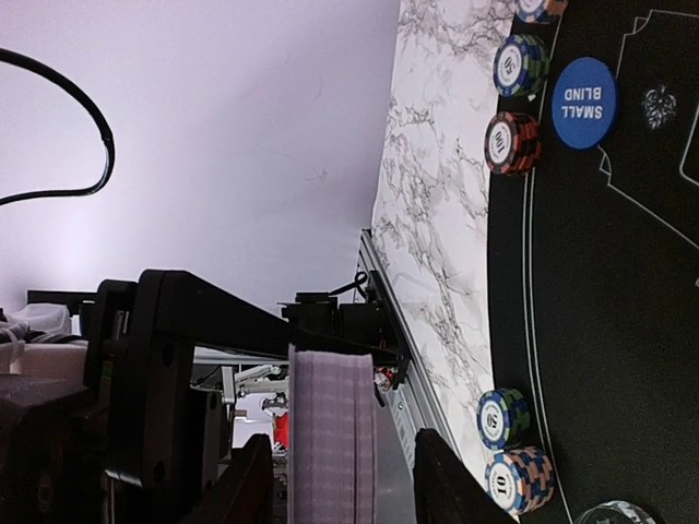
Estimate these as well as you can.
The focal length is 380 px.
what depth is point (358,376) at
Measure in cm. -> about 10 cm
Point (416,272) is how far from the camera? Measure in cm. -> about 41 cm
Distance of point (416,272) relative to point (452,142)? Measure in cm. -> about 15 cm
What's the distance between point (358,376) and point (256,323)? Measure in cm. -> about 4 cm
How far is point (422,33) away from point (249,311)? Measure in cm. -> about 40 cm
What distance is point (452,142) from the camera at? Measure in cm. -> about 32 cm
